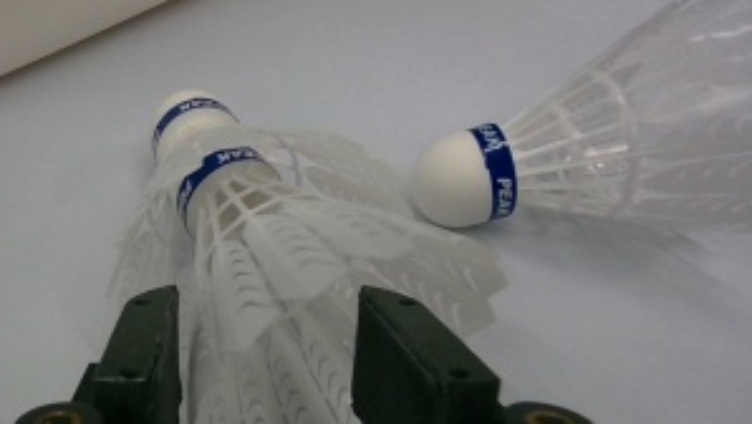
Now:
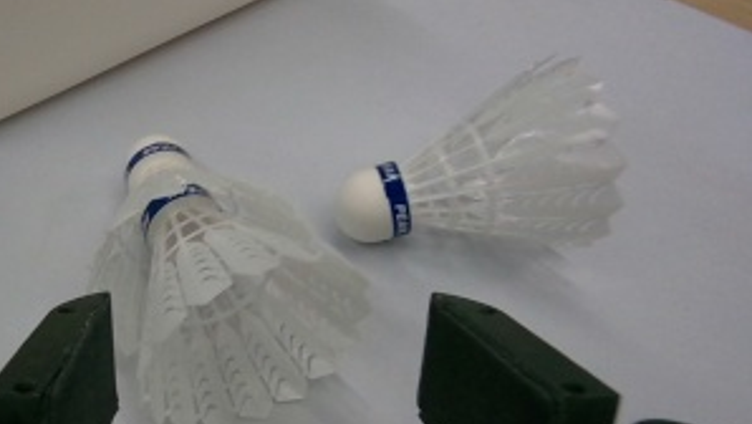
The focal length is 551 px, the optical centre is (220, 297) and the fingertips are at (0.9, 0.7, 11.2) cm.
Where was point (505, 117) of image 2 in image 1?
[655, 60]
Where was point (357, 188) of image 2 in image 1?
[445, 156]
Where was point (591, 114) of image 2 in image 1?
out of view
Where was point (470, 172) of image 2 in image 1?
[603, 135]
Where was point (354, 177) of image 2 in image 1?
[441, 144]
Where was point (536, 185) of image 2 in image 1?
[700, 150]
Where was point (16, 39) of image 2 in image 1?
out of view
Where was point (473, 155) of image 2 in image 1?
[608, 111]
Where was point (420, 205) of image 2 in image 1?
[528, 179]
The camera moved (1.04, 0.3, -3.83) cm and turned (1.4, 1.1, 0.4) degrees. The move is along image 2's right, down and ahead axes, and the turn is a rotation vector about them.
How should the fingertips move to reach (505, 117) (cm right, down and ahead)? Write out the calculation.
Match in image 1: (655, 60)
Lens distortion: small
Without the rotation = (655, 60) rotated by (-1.4, -1.1, -0.4) degrees = (632, 76)
Disparity in x = 632 - 505 = 127 px
Pixels from centre = 632 - 220 = 412 px
Depth = (focal length * move right - pixels from centre * move ahead) / disparity = (551 * 1.04 - 412 * (-3.83)) / 127 = (573.04 - (-1577.96)) / 127 = 2151 / 127 = 16.9 cm
Right of the camera = (x - centre x) * depth / focal length = (505 - 220) * 16.9 / 551 = 8.7 cm
Down from the camera = (y - centre y) * depth / focal length = (117 - 297) * 16.9 / 551 = -5.5 cm
From the fingertips = (right, down, depth) - fingertips = (8.7, -5.5, 16.9) - (0.9, 0.7, 11.2) = (7.8, -6.2, 5.7) cm
Between the fingers? no
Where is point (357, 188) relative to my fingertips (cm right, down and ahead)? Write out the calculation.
Match in image 1: (445, 156)
Lens distortion: small
Without the rotation = (445, 156) rotated by (-1.4, -1.1, -0.4) degrees = (431, 170)
Disparity in x = 431 - 357 = 74 px
Pixels from centre = 431 - 220 = 211 px
Depth = (focal length * move right - pixels from centre * move ahead) / disparity = (551 * 1.04 - 211 * (-3.83)) / 74 = (573.04 - (-808.13)) / 74 = 1381.17 / 74 = 18.7 cm
Right of the camera = (x - centre x) * depth / focal length = (357 - 220) * 18.7 / 551 = 4.6 cm
Down from the camera = (y - centre y) * depth / focal length = (188 - 297) * 18.7 / 551 = -3.7 cm
From the fingertips = (right, down, depth) - fingertips = (4.6, -3.7, 18.7) - (0.9, 0.7, 11.2) = (3.7, -4.4, 7.5) cm
Between the fingers? no
